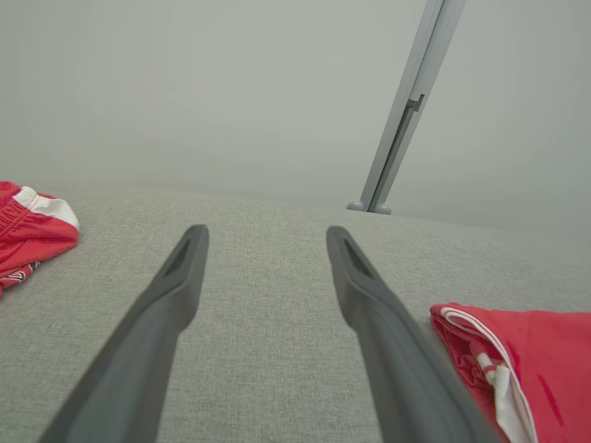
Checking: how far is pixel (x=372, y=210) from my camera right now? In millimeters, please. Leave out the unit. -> 795
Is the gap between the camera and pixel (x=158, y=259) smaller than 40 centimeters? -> yep
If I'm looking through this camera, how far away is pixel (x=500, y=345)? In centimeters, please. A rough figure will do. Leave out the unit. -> 21
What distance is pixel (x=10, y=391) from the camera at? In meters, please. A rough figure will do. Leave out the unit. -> 0.17
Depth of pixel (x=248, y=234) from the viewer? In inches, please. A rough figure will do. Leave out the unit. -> 14
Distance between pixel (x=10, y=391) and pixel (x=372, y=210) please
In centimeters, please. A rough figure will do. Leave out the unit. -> 73
